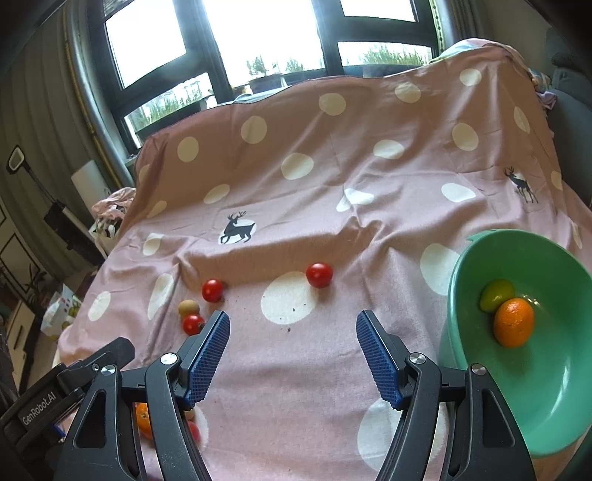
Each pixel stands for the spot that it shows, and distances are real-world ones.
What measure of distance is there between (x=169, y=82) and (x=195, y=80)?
0.141 m

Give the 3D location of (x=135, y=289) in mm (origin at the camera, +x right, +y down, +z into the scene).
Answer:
(-269, 61, 315)

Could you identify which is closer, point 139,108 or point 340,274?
point 340,274

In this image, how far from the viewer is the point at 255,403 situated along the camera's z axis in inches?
6.75

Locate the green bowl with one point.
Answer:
[555,400]

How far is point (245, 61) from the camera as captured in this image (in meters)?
0.861

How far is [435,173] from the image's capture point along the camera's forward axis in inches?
14.18

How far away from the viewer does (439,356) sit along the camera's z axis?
0.140 m

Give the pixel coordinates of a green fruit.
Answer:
[497, 294]

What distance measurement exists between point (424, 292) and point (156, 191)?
0.658 metres

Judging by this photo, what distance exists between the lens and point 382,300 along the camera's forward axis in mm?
201

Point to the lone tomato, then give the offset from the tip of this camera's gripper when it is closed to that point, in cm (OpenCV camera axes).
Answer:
(319, 275), offset (2.5, -1.4, 11.4)

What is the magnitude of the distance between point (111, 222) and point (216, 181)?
15.07 inches

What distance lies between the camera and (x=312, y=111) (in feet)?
1.487

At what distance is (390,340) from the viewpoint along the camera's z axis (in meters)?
0.086

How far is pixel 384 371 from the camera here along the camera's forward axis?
0.251ft

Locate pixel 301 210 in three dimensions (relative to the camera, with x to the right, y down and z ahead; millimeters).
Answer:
(10, -71, 366)

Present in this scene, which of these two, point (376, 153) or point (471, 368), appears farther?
point (376, 153)

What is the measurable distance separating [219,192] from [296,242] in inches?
12.06

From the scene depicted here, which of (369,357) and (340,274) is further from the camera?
(340,274)
